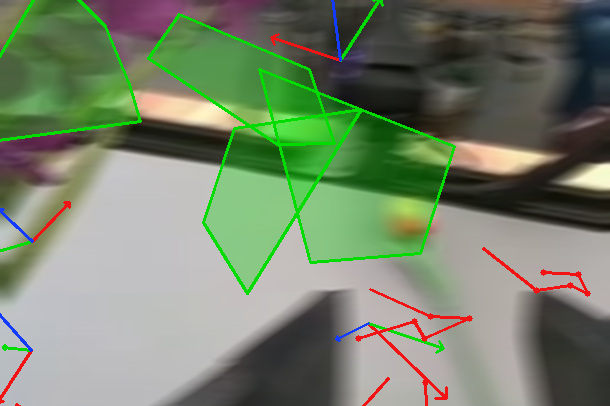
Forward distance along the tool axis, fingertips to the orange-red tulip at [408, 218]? 42.1 cm.
